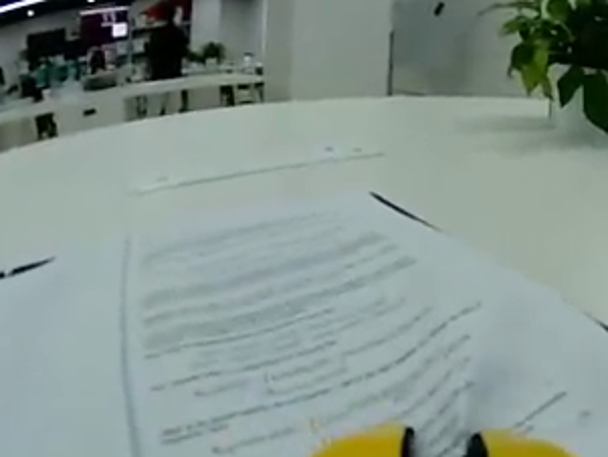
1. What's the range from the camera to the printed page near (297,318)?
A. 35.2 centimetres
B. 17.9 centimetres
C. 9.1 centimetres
B. 17.9 centimetres
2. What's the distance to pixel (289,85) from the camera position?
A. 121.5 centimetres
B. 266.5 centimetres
B. 266.5 centimetres
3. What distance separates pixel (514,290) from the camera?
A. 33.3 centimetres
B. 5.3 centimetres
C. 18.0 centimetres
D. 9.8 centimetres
C. 18.0 centimetres
